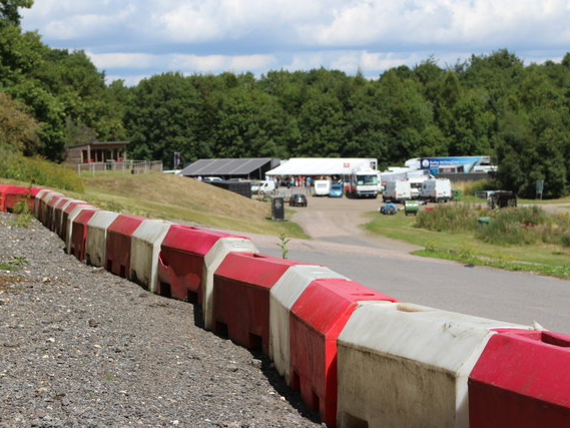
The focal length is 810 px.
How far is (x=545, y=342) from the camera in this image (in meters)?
4.86

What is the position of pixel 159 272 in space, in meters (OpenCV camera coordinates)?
(-1.85, 0.86, 12.05)

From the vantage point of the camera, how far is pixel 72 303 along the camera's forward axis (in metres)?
10.5

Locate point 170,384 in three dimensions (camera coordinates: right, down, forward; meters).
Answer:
(-1.01, 1.50, 7.20)

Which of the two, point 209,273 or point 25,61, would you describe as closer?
point 209,273

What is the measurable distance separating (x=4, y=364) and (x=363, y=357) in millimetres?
3169

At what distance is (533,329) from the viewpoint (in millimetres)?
5107

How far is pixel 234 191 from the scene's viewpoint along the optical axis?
71106mm

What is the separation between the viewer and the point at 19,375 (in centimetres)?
674

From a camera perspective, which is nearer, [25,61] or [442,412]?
[442,412]

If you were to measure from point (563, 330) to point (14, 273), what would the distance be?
8.15 meters

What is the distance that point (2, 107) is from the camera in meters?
49.9

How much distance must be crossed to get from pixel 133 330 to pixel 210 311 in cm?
102

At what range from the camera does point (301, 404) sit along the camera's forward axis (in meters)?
7.08

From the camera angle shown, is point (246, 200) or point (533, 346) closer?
point (533, 346)

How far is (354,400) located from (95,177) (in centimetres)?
5412

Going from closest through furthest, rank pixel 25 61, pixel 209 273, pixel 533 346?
pixel 533 346 → pixel 209 273 → pixel 25 61

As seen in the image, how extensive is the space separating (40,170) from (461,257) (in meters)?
21.8

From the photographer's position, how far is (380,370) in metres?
5.58

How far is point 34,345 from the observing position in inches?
309

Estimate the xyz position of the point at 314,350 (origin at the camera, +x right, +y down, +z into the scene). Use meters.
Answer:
(0.24, 1.11, 6.66)

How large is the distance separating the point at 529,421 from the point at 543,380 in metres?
0.23

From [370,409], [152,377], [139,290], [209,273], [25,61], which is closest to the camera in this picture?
[370,409]
